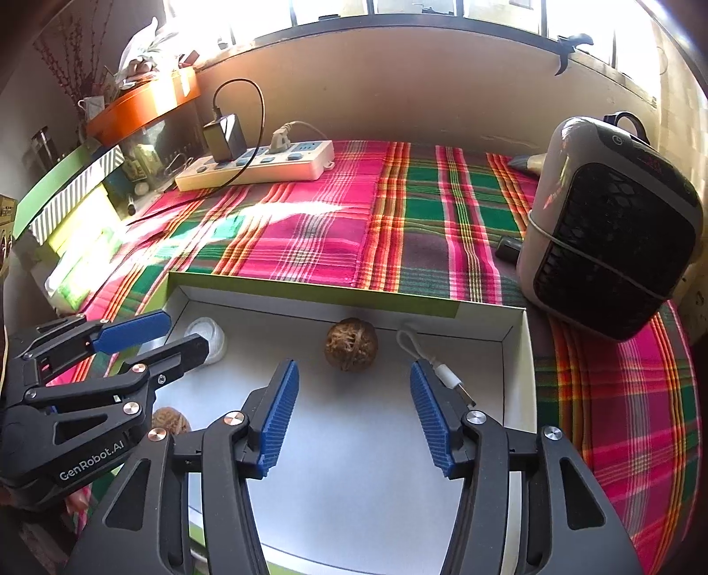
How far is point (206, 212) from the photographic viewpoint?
29.5 centimetres

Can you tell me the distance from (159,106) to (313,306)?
49.3cm

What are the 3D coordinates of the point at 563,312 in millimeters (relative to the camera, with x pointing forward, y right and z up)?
(138, 137, -10)

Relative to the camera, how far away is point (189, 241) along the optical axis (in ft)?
0.847

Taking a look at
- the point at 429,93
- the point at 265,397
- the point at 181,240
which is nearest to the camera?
the point at 265,397

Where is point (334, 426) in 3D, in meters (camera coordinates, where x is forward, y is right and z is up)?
(0.133, -0.009, -0.068)

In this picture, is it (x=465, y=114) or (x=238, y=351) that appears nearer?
(x=238, y=351)

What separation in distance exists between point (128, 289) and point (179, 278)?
12.7 cm

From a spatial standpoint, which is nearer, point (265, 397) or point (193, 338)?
point (265, 397)

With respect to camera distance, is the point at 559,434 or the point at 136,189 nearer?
the point at 559,434

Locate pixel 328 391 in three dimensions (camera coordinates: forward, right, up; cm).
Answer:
(14.5, -1.3, -5.3)

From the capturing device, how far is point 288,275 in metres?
0.206

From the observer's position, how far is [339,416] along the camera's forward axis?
0.135 m

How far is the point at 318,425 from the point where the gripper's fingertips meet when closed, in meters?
0.038

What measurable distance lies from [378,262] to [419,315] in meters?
0.071

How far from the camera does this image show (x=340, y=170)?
1.023ft

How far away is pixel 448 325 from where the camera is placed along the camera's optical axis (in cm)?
14.4

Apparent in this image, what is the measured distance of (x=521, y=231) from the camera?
0.216 metres

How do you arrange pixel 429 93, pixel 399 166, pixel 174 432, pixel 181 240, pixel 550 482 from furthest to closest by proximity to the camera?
pixel 429 93 > pixel 399 166 > pixel 181 240 > pixel 174 432 > pixel 550 482

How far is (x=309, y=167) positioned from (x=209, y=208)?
0.136 metres

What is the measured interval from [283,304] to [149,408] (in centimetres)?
10.3

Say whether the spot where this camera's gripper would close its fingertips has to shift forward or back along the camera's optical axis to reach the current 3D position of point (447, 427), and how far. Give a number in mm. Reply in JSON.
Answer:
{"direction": "back", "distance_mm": 58}

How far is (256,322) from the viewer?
0.585ft

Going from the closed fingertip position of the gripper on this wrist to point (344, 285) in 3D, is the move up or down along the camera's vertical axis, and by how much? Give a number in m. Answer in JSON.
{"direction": "up", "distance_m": 0.045}

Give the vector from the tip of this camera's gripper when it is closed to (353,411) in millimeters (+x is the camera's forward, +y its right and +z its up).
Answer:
(8, 0, -25)

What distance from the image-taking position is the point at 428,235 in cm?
21.6

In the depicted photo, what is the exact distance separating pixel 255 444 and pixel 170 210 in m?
0.390
